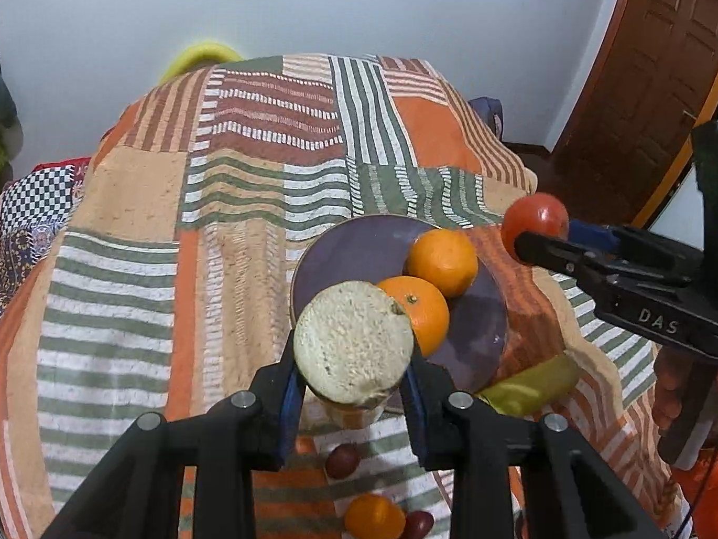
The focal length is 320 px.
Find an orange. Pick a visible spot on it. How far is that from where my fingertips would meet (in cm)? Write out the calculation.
Where the fingertips would meet: at (353, 341), depth ≈ 13.1 cm
Orange: at (421, 300), depth ≈ 22.3 cm
Ahead = object depth - fingertip depth = 22.3 - 13.1 = 9.2 cm
Right of the fingertips ≈ 4.8 cm
Down from the fingertips ≈ -0.4 cm
Distance = √(ahead² + right² + down²) = √(9.2² + 4.8² + (-0.4)²) = 10.4 cm
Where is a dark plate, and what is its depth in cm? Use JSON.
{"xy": [366, 248], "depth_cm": 29.8}
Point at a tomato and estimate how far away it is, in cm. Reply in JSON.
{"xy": [537, 212], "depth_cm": 16.2}
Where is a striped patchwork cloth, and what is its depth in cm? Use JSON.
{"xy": [156, 303], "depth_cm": 23.8}
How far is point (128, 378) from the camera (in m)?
0.186
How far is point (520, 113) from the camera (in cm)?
162.9
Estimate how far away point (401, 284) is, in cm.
23.1
